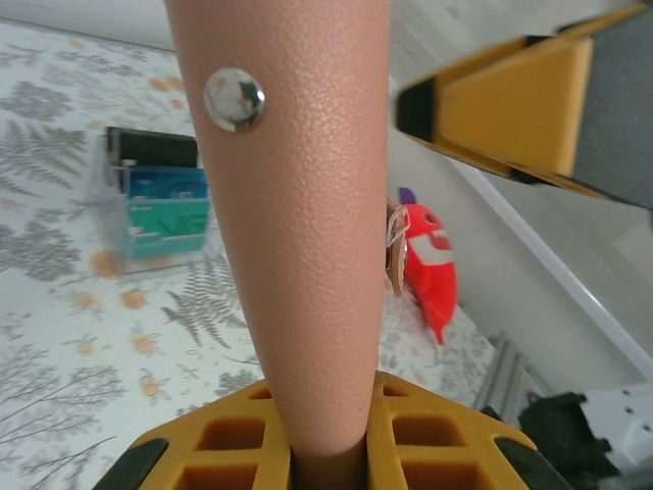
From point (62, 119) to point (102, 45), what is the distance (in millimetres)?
187

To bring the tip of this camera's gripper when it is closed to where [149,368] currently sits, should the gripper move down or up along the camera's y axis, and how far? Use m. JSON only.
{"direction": "down", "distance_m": 0.063}

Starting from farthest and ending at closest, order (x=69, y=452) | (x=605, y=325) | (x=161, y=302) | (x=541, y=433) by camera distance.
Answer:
1. (x=605, y=325)
2. (x=541, y=433)
3. (x=161, y=302)
4. (x=69, y=452)

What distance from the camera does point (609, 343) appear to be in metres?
0.685

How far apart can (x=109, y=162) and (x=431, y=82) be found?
0.301 meters

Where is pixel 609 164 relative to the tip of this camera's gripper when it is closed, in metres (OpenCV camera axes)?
(0.079, -0.058, 0.019)

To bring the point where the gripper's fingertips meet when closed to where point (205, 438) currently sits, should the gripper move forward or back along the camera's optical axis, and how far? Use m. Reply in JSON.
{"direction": "back", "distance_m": 0.027}

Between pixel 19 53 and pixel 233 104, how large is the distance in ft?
1.793

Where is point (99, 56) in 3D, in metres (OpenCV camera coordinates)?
(-0.293, -0.248, 0.522)

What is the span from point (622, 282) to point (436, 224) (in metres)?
0.322

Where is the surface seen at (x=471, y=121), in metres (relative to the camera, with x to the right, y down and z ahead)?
(0.045, -0.037, 0.120)

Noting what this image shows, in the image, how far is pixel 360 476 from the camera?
68 mm

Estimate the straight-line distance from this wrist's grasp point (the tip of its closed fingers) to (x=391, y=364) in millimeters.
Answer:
434

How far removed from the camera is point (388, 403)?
0.074 meters

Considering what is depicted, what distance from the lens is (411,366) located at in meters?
0.527

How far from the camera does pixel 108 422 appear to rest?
279 mm

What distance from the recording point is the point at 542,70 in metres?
0.107

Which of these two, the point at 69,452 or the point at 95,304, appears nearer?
the point at 69,452

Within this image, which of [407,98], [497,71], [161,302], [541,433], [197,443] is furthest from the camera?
[541,433]

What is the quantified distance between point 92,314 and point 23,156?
0.561ft

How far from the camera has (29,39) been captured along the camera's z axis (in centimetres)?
46.3

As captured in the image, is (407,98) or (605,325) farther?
(605,325)

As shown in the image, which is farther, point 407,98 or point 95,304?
point 95,304

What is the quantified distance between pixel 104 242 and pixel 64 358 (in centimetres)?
11.5

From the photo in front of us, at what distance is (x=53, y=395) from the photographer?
26.8cm

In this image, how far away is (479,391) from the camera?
0.591 m

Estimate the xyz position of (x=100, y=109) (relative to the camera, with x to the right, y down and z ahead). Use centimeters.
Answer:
(-25.8, -15.8, 46.3)
